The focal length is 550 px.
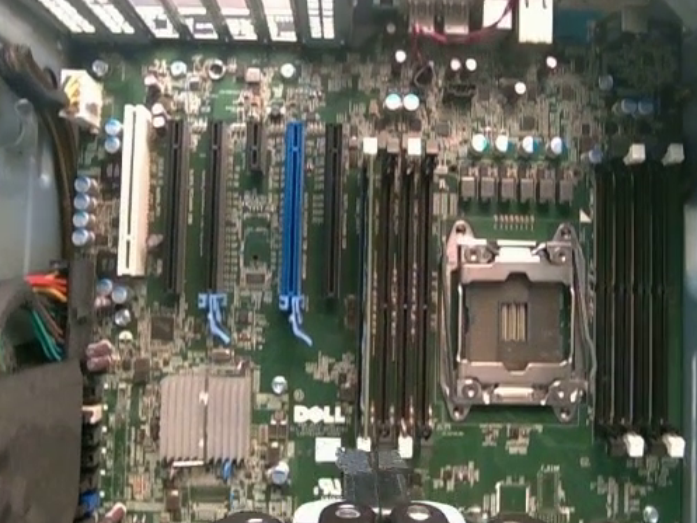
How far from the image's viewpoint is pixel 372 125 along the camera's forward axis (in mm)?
296

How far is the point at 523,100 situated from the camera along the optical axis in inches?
11.74

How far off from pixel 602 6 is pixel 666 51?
52mm

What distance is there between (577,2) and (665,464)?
0.247 meters

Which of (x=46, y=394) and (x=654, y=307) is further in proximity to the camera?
(x=654, y=307)

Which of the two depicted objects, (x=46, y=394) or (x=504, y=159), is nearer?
(x=46, y=394)

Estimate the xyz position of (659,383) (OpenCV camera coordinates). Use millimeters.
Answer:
(164, 64, 290)

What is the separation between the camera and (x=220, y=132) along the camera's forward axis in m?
0.286

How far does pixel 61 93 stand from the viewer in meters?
0.253

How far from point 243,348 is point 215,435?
4.6 centimetres

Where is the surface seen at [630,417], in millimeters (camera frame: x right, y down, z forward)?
(148, 82, 289)

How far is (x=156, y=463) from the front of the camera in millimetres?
287

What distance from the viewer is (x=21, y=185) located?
10.11 inches

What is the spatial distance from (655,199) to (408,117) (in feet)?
0.458

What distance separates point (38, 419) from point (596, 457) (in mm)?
271

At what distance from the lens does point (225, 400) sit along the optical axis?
282mm

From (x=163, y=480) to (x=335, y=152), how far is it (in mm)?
193

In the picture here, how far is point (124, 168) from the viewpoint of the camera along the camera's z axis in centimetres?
27.8

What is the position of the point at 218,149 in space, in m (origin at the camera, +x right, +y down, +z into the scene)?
(-0.068, -0.058, 0.286)

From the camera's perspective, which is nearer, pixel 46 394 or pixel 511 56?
pixel 46 394

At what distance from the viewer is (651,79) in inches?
11.86
